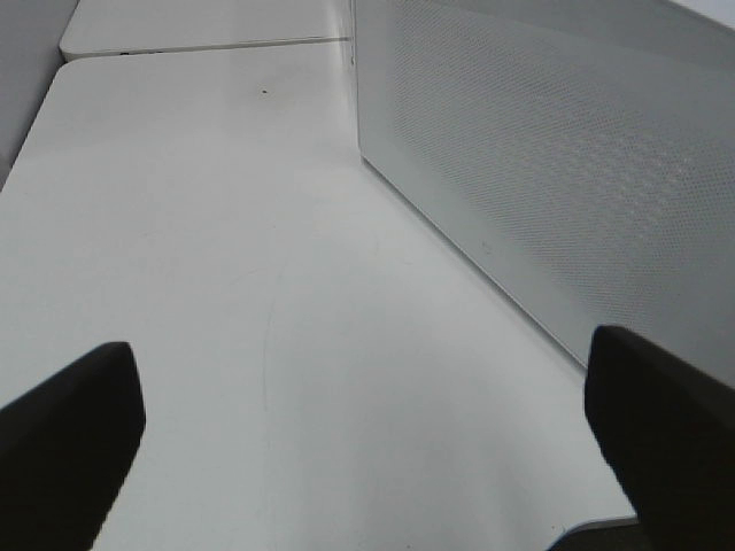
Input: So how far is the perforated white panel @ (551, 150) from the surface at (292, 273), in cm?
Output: About 22.7 cm, straight-line.
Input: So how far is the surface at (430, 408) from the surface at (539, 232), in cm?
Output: About 13.7 cm, straight-line.
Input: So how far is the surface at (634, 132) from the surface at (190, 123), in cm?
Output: About 45.6 cm, straight-line.
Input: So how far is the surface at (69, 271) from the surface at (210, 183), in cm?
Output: About 14.3 cm, straight-line.
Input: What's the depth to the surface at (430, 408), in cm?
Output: The depth is 38.1 cm.
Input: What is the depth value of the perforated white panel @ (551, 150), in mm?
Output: 327 mm from the camera.
